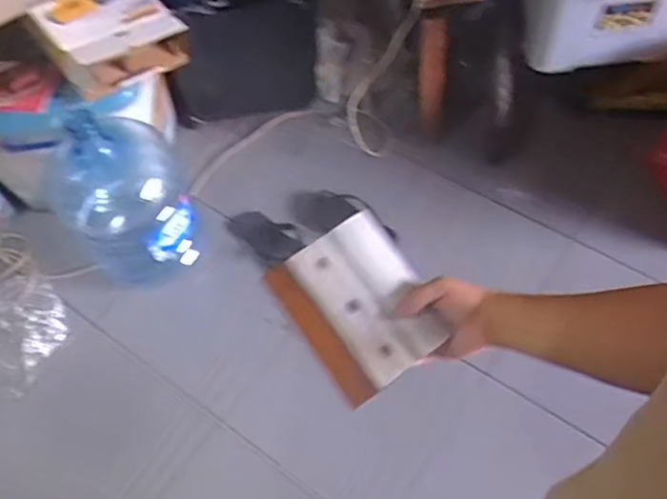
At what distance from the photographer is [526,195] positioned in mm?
1580

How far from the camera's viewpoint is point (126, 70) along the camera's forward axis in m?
1.381

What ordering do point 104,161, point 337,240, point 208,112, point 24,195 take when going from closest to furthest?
1. point 337,240
2. point 104,161
3. point 24,195
4. point 208,112

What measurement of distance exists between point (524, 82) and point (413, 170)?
1.139ft

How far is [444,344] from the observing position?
2.068 ft

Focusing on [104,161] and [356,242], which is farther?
[104,161]

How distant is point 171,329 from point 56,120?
526mm

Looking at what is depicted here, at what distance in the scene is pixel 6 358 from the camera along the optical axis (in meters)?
1.451

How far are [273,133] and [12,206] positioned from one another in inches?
27.53

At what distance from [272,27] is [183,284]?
677mm

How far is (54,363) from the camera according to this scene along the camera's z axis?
1467mm

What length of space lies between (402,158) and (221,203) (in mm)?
495

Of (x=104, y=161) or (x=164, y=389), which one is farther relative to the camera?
(x=164, y=389)

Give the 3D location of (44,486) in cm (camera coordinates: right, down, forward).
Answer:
(-60.1, 49.2, 135.1)

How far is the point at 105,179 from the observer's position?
4.327 ft

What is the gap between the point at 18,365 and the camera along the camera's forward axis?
4.755 feet

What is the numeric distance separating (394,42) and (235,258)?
63.6 cm

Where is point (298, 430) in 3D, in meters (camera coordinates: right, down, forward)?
(-0.074, 0.385, 1.380)

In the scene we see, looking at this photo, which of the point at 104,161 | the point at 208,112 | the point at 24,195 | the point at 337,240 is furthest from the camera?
the point at 208,112

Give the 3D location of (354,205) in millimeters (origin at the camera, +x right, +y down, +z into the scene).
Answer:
(53, -110, 1619)

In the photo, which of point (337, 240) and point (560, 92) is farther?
point (560, 92)

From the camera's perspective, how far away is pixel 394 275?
639mm

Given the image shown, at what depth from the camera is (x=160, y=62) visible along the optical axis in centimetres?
139.7
